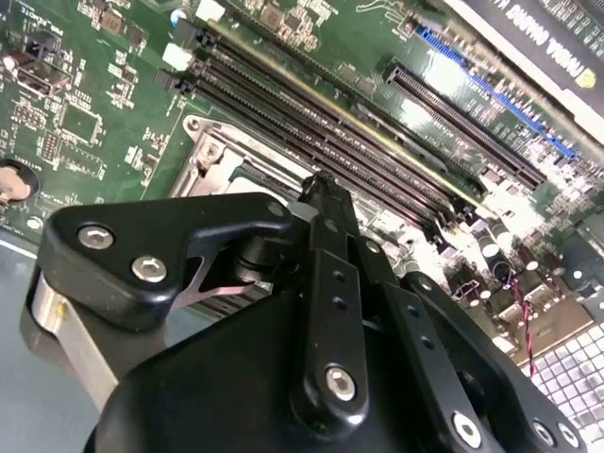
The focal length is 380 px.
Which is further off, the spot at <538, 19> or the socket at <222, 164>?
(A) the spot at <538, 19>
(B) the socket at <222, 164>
(B) the socket at <222, 164>
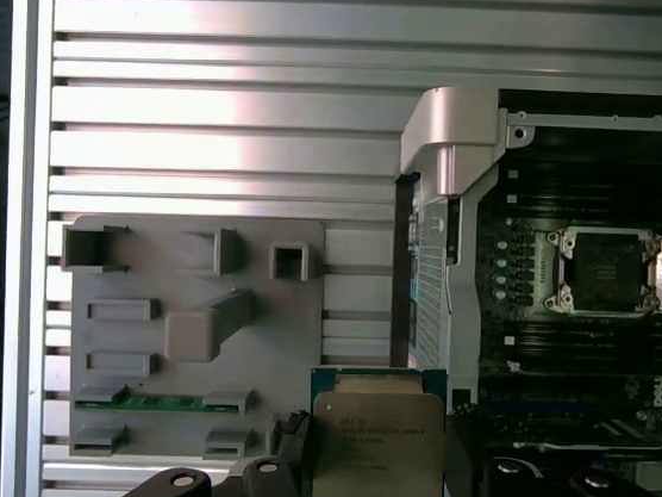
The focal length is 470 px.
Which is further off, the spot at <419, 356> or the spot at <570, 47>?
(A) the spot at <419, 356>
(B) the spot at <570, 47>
(B) the spot at <570, 47>
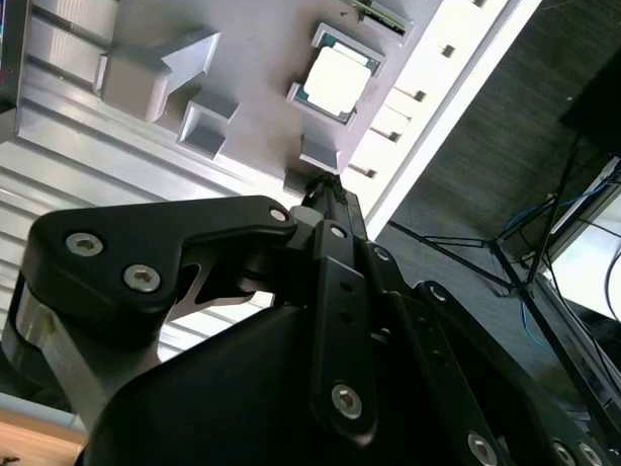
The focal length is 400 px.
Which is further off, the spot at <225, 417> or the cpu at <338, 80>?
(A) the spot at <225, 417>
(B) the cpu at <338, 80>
(B) the cpu at <338, 80>
